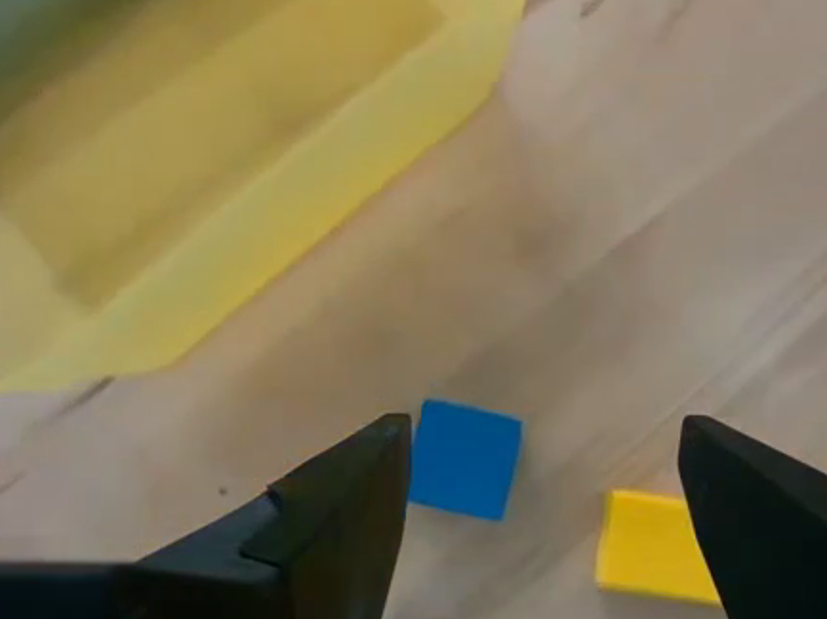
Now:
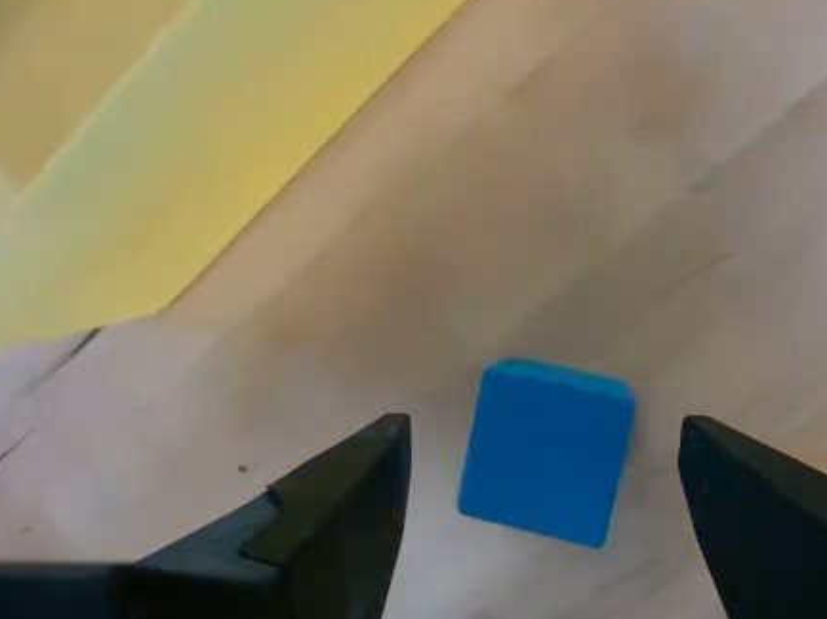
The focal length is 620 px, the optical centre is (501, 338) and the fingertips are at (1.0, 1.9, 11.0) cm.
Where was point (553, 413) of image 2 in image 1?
[466, 432]
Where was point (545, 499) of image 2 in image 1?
[462, 493]
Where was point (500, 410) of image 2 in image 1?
[432, 431]
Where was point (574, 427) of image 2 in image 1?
[481, 441]
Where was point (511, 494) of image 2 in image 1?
[437, 490]
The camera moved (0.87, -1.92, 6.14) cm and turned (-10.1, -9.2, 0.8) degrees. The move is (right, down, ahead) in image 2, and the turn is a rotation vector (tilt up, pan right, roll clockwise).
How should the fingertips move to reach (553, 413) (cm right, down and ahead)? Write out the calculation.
Same point in image 1: (466, 432)
Lens distortion: small
With the camera's turn undone = (466, 432) rotated by (10.1, 9.2, -0.8) degrees = (566, 322)
Shift in y = 322 - 413 = -91 px
Pixels from centre = 322 - 338 = -16 px
Depth = (focal length * move down - pixels from centre * move ahead) / shift = (620 * (-1.92) - (-16) * 6.14) / (-91) = (-1190.4 - (-98.24)) / (-91) = -1092.16 / (-91) = 12.0 cm
Right of the camera = (x - centre x) * depth / focal length = (553 - 501) * 12.0 / 620 = 1.0 cm
Down from the camera = (y - centre y) * depth / focal length = (413 - 338) * 12.0 / 620 = 1.5 cm
From the fingertips = (right, down, depth) - fingertips = (1.0, 1.5, 12.0) - (1.0, 1.9, 11.0) = (0.0, -0.4, 1.0) cm
Would the fingertips close on that exact spot? maybe
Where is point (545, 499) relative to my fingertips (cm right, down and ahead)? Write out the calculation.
Same point in image 1: (462, 493)
Lens distortion: small
With the camera's turn undone = (462, 493) rotated by (10.1, 9.2, -0.8) degrees = (563, 381)
Shift in y = 381 - 499 = -118 px
Pixels from centre = 381 - 338 = 43 px
Depth = (focal length * move down - pixels from centre * move ahead) / shift = (620 * (-1.92) - 43 * 6.14) / (-118) = (-1190.4 - 264.02) / (-118) = -1454.42 / (-118) = 12.3 cm
Right of the camera = (x - centre x) * depth / focal length = (545 - 501) * 12.3 / 620 = 0.9 cm
Down from the camera = (y - centre y) * depth / focal length = (499 - 338) * 12.3 / 620 = 3.2 cm
From the fingertips = (right, down, depth) - fingertips = (0.9, 3.2, 12.3) - (1.0, 1.9, 11.0) = (-0.1, 1.3, 1.3) cm
Would the fingertips close on that exact spot? maybe
